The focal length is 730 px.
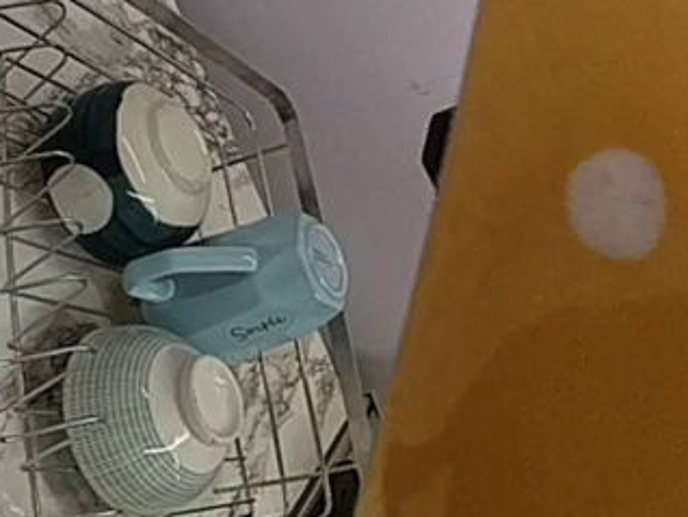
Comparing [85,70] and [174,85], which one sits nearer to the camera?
[85,70]

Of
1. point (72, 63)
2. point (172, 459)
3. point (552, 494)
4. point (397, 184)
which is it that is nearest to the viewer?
point (552, 494)

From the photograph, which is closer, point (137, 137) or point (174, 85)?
point (137, 137)

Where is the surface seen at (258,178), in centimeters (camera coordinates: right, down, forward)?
(-8.4, -7.8, 70.9)

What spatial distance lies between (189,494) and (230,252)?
0.446ft

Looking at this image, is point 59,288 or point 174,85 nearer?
point 59,288

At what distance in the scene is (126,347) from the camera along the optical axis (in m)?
0.360

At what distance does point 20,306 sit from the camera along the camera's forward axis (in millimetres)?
374

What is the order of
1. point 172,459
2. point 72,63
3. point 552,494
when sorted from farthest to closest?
1. point 72,63
2. point 172,459
3. point 552,494

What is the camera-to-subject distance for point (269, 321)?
0.416m

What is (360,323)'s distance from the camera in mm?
742

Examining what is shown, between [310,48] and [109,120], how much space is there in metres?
0.345

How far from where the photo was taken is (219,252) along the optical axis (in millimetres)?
405

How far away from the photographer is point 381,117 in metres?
0.685

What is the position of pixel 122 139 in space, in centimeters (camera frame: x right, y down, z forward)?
(-12.0, -6.4, 37.8)

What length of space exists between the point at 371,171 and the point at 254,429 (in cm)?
27.6

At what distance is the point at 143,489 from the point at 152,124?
20.1cm

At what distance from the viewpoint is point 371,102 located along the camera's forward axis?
0.683 meters

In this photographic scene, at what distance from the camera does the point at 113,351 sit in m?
0.355

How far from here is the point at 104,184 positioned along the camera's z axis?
37.5cm

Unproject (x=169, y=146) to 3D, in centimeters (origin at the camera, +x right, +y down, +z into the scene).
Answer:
(-9.8, -6.4, 40.2)

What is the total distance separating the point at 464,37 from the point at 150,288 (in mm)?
392

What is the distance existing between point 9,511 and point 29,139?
228mm
